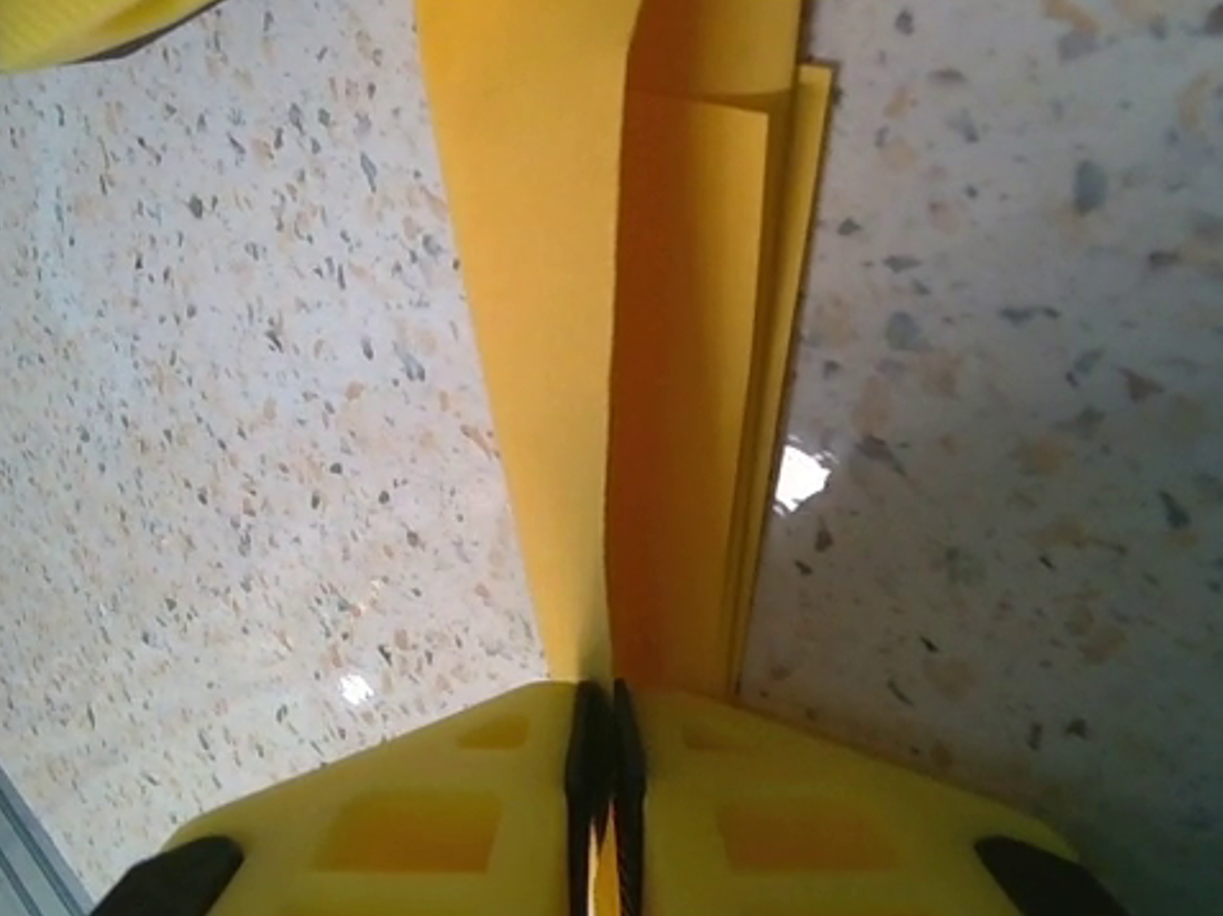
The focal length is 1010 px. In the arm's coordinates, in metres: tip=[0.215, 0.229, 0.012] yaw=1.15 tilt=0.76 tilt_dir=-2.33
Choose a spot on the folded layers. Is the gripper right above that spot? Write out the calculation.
Folded layers: pixel (638, 300)
Going straight down, the gripper lands at: (651, 701)
Offset right in the picture ≈ 0.004 m
Offset up in the picture ≈ 0.041 m
Picture right, in the arm's axes = (cos(yaw), sin(yaw)) = (cos(1.15), sin(1.15)) = (0.408, 0.913)
Picture up, in the arm's axes = (-sin(yaw), cos(yaw)) = (-0.913, 0.408)
Move = offset right × picture right + offset up × picture up = 0.004 × (0.408, 0.913) + 0.041 × (-0.913, 0.408) = (-0.036, 0.020) m
New position = tip + move = (0.215, 0.229) + (-0.036, 0.020) = (0.179, 0.249) m
Distance to move = √((-0.036)² + 0.020²) = 0.041 m
Lined up (within 0.02 m)? 0.041 ≥ 0.02, so no
